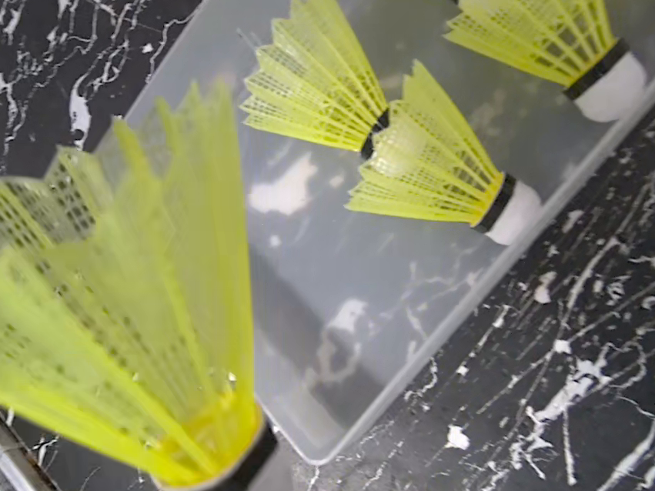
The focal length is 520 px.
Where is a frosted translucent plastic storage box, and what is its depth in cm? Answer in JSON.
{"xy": [368, 287], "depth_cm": 26.0}
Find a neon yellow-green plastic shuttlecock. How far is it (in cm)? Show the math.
Location: (316, 98)
Endpoints: (257, 51), (379, 82)
Span in the image = sqrt((379 - 257)^2 + (82 - 51)^2) = 126 px
Physical span ≈ 5.3 cm
Depth = focal length * physical span / span in the image = 520 * 5.3 / 126 = 21.9 cm
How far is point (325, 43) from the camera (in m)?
0.22
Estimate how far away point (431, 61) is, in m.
0.26
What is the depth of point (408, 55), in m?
0.26
